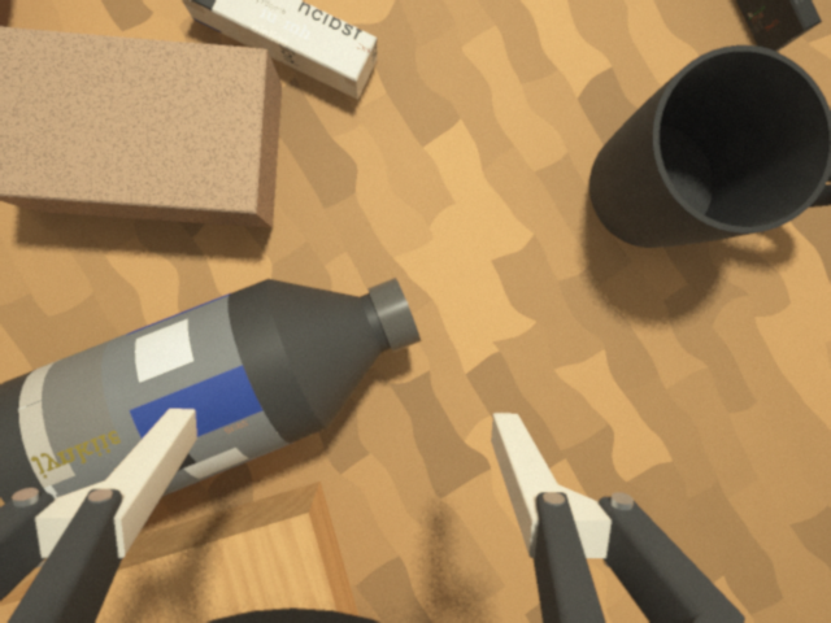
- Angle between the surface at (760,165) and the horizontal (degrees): 87
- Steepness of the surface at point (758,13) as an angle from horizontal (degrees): 90
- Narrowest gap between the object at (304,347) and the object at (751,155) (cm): 10.3
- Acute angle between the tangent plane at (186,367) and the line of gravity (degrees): 72
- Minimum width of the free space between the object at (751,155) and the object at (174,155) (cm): 15.1
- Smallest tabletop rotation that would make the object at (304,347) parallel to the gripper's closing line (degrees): 23
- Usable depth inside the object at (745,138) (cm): 7.6
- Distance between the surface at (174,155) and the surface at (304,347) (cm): 9.9
